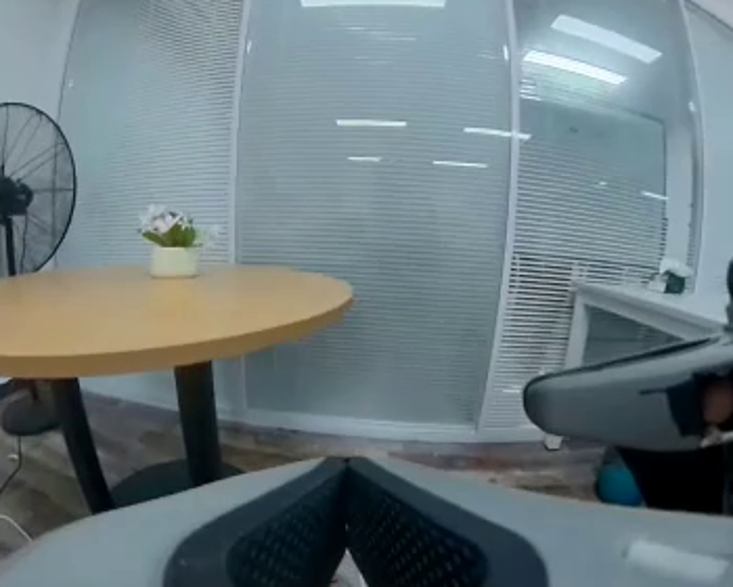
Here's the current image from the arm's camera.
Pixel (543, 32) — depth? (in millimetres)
around 1043 millimetres
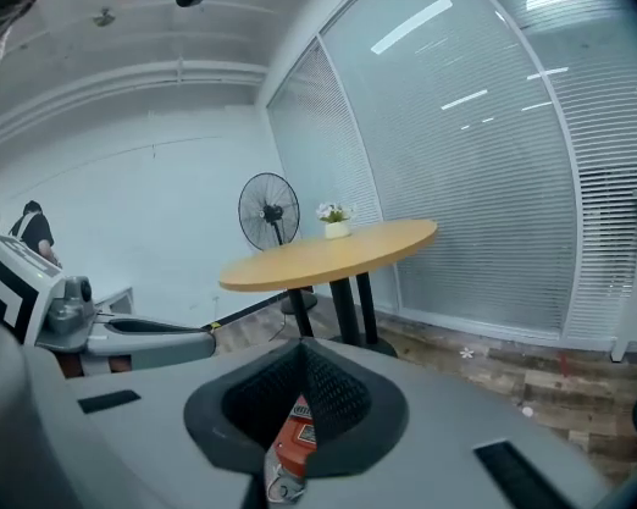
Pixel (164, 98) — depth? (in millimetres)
around 1279 millimetres
